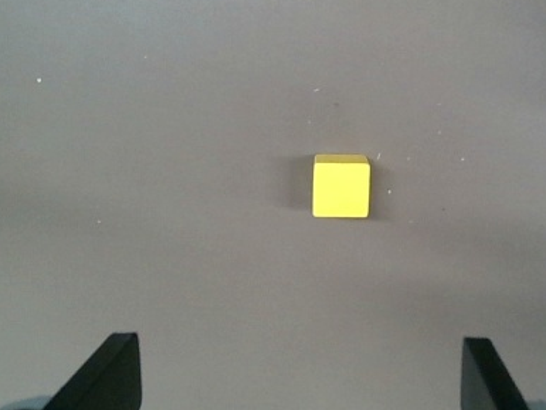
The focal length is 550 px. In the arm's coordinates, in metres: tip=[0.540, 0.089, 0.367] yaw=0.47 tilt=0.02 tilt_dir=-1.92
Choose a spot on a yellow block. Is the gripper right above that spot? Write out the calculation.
Yellow block: at (341, 173)
Going straight down, the gripper lands at: (330, 173)
Offset right in the picture ≈ 0.008 m
Offset up in the picture ≈ -0.001 m
Picture right, in the arm's axes = (cos(yaw), sin(yaw)) = (cos(0.47), sin(0.47)) = (0.892, 0.453)
Picture up, in the arm's axes = (-sin(yaw), cos(yaw)) = (-0.453, 0.892)
Move = offset right · picture right + offset up · picture up = 0.008 · (0.892, 0.453) + (-0.001) · (-0.453, 0.892) = (0.008, 0.003) m
Goal = tip + move = (0.540, 0.089) + (0.008, 0.003) = (0.548, 0.092) m
Distance to move = √(0.008² + 0.003²) = 0.009 m
Lined up (within 0.02 m)? 0.009 < 0.02, so yes
